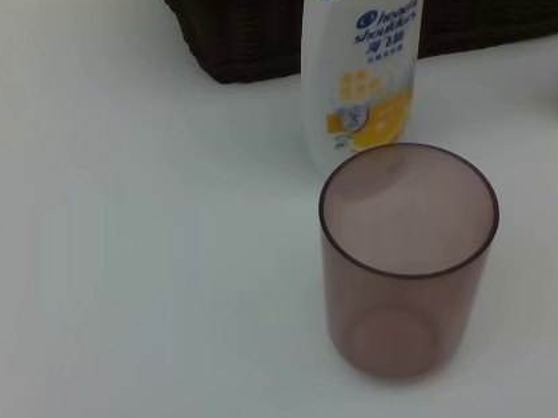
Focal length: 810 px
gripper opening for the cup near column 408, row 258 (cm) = 6.7
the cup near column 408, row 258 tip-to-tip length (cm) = 11.0
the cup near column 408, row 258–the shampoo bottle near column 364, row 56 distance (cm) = 9.4
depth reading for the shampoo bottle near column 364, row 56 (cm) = 37.0
